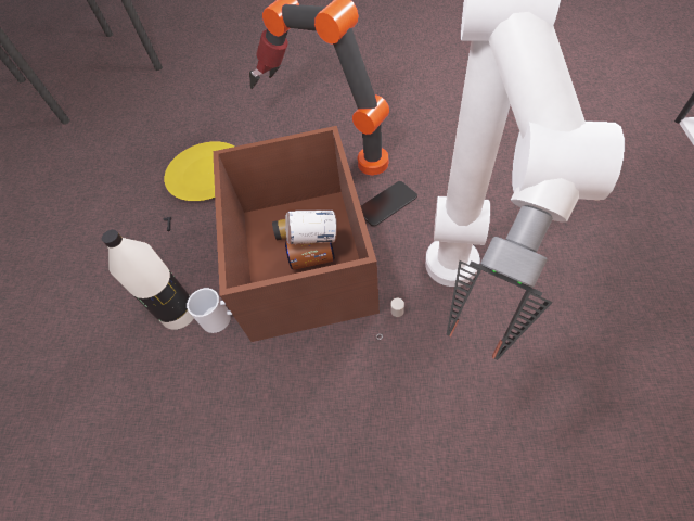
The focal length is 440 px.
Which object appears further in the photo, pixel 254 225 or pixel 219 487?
pixel 254 225

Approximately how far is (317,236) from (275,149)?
0.247 meters

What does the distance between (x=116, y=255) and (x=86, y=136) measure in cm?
87.5

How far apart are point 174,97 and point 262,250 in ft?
2.556

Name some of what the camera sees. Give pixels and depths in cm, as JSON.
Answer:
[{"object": "mug", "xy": [205, 305], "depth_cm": 103.2}, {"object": "can", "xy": [309, 254], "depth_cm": 103.9}, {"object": "plate", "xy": [193, 172], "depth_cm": 131.3}]

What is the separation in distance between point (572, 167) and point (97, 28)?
2.057m

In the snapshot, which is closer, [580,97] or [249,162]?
[249,162]

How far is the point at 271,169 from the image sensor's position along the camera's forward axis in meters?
1.102

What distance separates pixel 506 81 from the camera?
0.550 meters

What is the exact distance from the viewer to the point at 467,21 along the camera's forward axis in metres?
0.530

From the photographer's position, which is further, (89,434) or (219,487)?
(89,434)

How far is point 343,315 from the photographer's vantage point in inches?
38.63

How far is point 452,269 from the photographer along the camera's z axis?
101.4cm

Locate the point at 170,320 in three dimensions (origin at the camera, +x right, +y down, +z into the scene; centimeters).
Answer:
(-40.0, 13.7, 99.4)

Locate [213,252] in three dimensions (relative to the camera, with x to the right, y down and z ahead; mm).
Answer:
(-351, -21, 1147)

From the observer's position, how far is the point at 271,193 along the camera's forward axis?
3.841 feet

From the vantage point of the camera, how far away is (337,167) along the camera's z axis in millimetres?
1142

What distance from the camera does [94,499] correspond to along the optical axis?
2.770 ft
